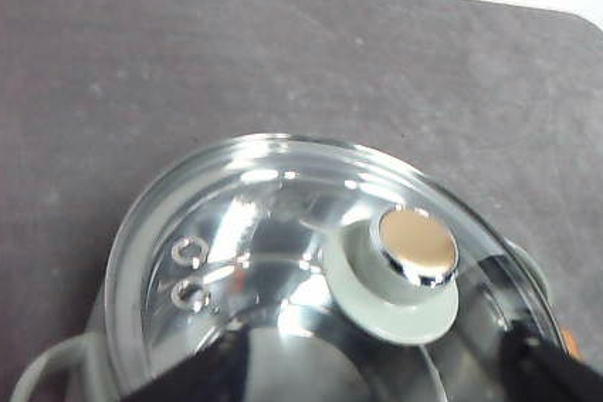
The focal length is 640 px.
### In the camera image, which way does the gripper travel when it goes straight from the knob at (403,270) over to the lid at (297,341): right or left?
left

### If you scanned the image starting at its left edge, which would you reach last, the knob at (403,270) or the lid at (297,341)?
the knob

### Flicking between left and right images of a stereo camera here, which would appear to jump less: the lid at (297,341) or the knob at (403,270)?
the lid

